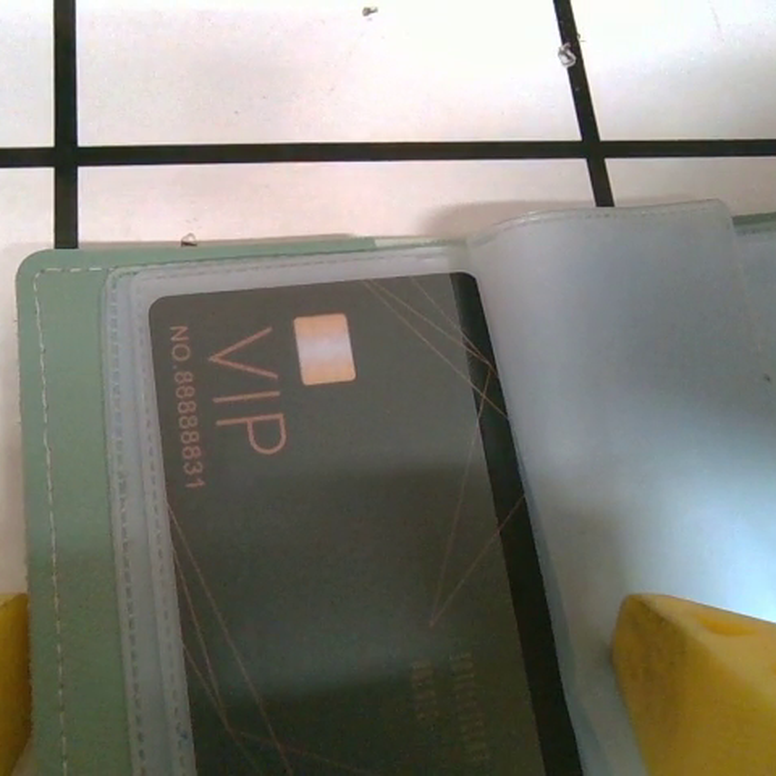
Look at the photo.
Is the black credit card at (362, 613) higher or lower than the gripper's aim point in the wrist camera, and by what distance?
Answer:
0.4 cm up
